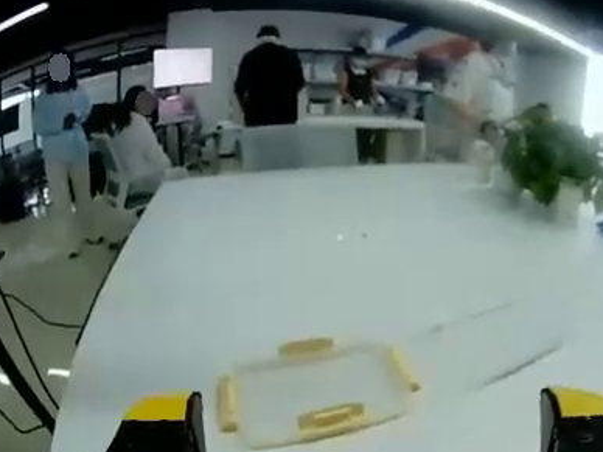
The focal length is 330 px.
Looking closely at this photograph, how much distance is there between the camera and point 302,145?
1.20 m

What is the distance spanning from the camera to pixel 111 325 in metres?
0.41

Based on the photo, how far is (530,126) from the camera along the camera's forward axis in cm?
69.3

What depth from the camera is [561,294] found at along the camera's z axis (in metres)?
0.41

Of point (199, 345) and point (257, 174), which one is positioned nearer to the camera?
point (199, 345)

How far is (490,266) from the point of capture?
20.14 inches

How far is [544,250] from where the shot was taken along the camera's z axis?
1.803 feet

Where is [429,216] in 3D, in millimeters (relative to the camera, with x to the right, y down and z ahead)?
(300, -24, 737)

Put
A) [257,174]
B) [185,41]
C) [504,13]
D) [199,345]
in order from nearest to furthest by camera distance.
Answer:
[199,345] < [257,174] < [504,13] < [185,41]

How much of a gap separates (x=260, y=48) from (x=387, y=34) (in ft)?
10.28

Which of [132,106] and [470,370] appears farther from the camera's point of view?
[132,106]

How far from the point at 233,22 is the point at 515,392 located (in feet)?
16.87

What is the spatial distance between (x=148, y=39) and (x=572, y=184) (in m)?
5.46

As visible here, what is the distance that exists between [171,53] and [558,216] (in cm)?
290.4

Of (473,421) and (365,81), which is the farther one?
(365,81)

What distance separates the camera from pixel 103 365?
13.20 inches

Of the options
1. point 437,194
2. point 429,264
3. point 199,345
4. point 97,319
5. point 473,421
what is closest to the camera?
point 473,421

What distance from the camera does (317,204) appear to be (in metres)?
0.83

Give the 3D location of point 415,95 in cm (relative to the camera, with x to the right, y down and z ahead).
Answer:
(165.7, -201.9, 453.8)

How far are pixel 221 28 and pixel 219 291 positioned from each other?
4827 mm

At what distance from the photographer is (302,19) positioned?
421.7 centimetres

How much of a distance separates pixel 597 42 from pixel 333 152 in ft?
16.93

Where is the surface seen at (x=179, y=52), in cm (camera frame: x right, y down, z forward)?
(-113.4, -148.6, 245.4)
